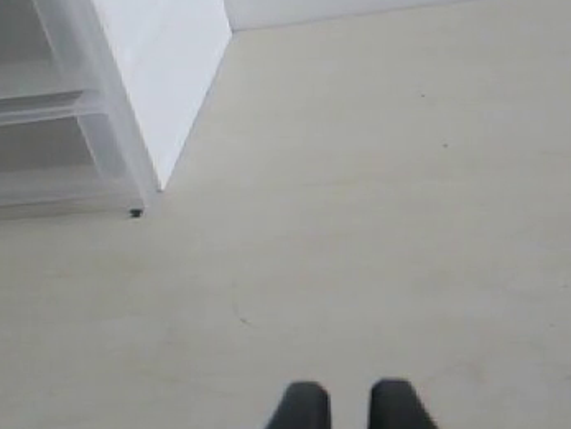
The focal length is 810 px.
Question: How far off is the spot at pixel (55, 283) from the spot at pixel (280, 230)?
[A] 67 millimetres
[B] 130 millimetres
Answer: B

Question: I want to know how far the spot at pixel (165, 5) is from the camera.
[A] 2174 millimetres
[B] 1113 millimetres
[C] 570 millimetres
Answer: C

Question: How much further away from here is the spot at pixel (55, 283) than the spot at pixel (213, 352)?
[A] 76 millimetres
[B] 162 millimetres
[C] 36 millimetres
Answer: A

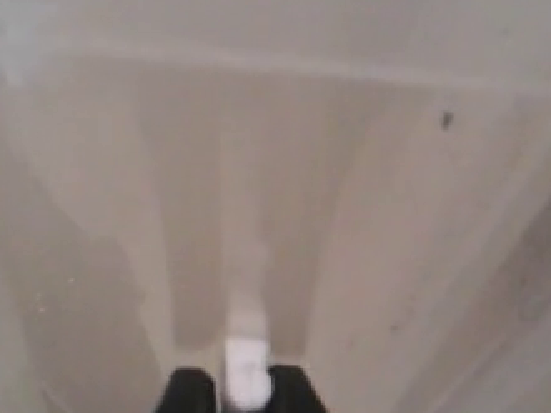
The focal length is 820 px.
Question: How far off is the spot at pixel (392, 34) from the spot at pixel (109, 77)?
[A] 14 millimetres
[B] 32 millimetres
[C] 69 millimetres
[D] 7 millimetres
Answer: B

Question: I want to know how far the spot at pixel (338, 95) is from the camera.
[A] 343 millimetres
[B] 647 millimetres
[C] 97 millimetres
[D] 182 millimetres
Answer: C

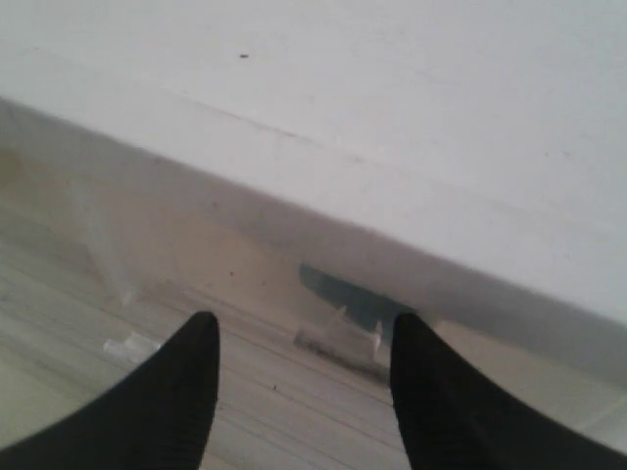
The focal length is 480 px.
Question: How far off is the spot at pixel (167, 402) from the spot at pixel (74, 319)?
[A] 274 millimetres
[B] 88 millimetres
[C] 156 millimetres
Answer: A

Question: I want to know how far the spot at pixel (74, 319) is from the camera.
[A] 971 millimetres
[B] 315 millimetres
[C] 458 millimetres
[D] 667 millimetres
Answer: B

